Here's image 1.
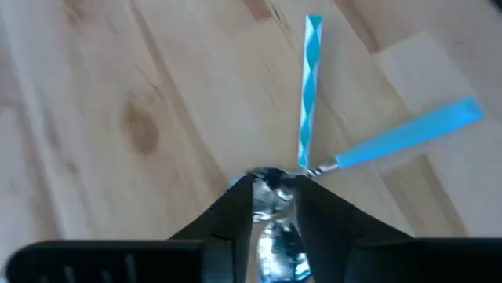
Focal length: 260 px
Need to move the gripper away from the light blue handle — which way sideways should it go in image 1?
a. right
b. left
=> b
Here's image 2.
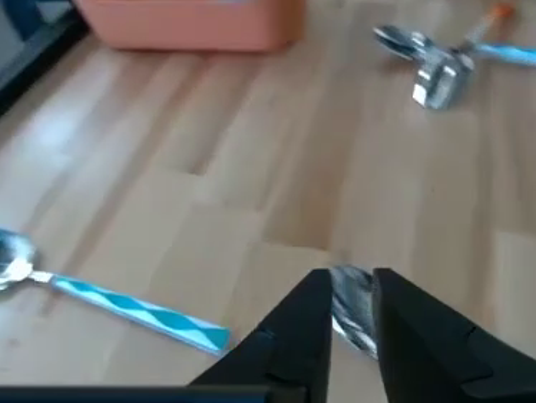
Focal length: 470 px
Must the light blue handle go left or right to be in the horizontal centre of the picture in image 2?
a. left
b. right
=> b
